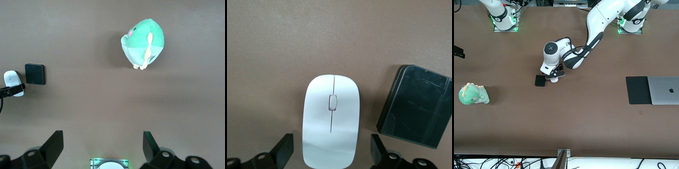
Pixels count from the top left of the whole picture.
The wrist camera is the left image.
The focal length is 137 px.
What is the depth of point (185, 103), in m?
0.59
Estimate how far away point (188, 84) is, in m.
0.56
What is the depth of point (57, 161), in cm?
69.5
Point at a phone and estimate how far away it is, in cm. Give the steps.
Position in the image: (35, 74)
Edges: (35, 64), (35, 84)
Apparent size = 84 - 64 = 20 px
True size: about 8.4 cm
Depth = focal length * true size / apparent size = 137 * 8.4 / 20 = 57.5 cm
